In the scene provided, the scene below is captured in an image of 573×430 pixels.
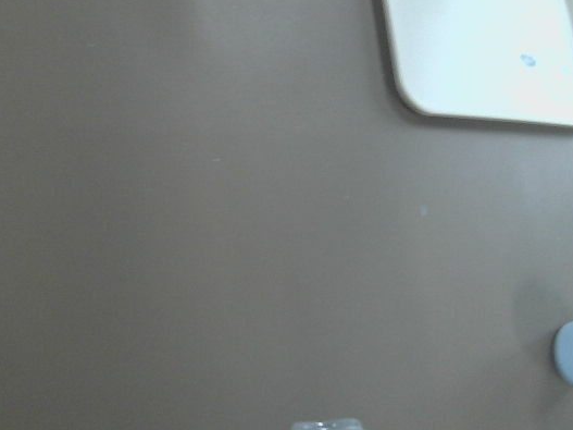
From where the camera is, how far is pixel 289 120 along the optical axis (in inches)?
16.29

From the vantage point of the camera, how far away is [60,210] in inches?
12.50

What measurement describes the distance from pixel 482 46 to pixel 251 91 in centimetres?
29.8

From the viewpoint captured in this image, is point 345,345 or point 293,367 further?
point 345,345

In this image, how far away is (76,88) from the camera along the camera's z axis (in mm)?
338

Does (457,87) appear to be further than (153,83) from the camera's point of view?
Yes

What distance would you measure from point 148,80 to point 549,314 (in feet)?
1.468

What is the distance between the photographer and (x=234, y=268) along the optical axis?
14.32 inches

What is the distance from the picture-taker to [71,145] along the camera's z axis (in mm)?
329

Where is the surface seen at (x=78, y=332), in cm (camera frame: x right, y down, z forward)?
(-12.5, 7.1, 30.8)

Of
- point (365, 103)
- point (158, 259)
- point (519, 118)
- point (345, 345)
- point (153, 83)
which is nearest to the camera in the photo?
point (158, 259)

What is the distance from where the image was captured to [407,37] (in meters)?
0.500

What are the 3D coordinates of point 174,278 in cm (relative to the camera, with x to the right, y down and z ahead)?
(-7.5, 4.2, 34.3)

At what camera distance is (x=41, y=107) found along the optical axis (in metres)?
0.325

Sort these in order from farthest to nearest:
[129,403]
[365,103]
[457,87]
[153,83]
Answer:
1. [457,87]
2. [365,103]
3. [153,83]
4. [129,403]

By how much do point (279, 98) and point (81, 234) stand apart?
0.620 ft

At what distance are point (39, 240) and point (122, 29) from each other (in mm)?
160

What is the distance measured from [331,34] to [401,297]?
0.243 metres

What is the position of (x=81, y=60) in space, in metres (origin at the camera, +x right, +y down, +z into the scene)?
(-0.139, -0.105, 0.343)

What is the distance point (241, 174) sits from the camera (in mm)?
382

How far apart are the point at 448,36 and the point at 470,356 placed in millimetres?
324

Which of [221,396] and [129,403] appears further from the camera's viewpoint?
[221,396]

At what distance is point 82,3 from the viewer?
13.84 inches
